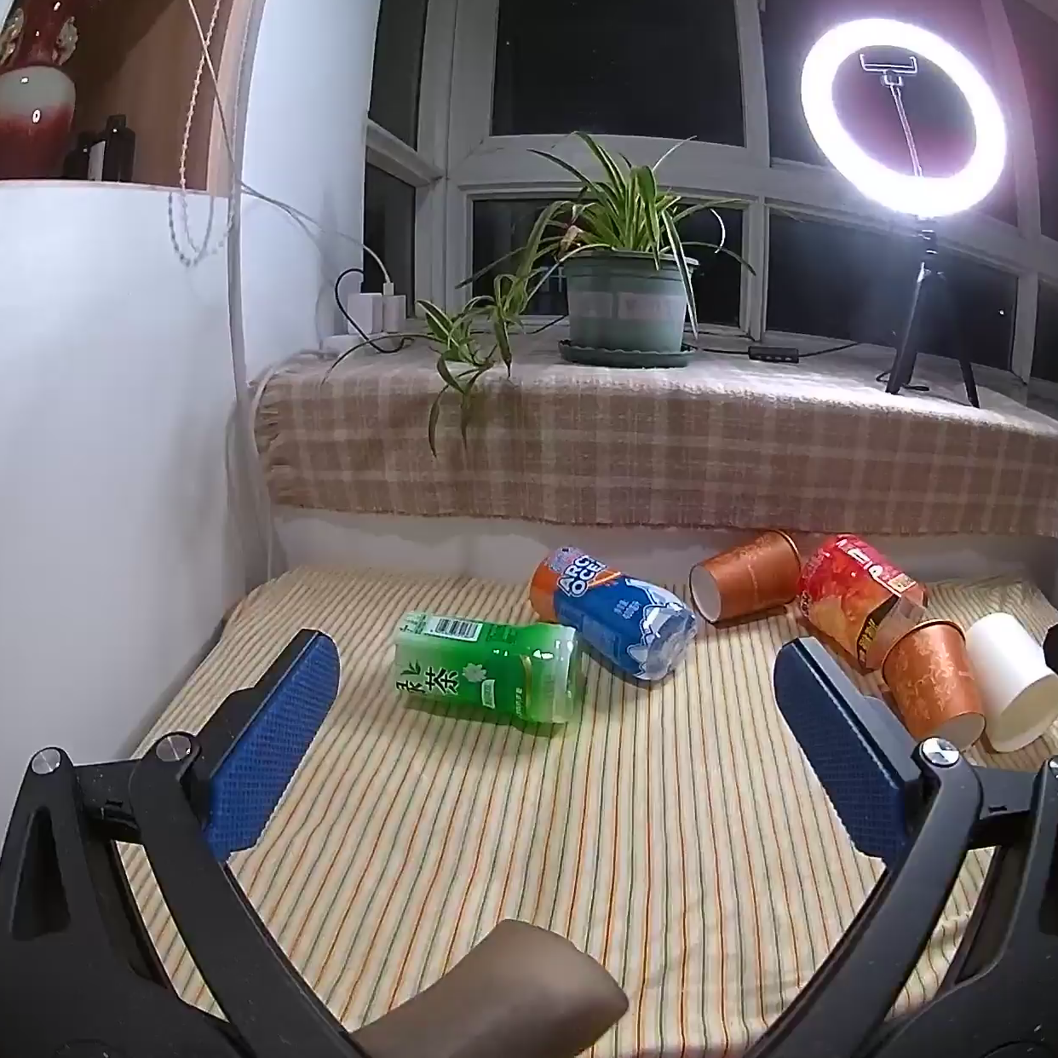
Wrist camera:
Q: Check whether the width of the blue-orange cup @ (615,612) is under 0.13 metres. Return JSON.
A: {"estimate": true}
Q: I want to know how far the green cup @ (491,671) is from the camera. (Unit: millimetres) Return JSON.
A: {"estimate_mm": 309}
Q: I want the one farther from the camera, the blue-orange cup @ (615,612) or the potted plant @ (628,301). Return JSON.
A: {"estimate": "potted plant"}
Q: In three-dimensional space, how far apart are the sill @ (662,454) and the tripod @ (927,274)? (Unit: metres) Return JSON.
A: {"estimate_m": 0.39}
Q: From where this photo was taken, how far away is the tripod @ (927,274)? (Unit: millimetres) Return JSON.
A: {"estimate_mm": 439}
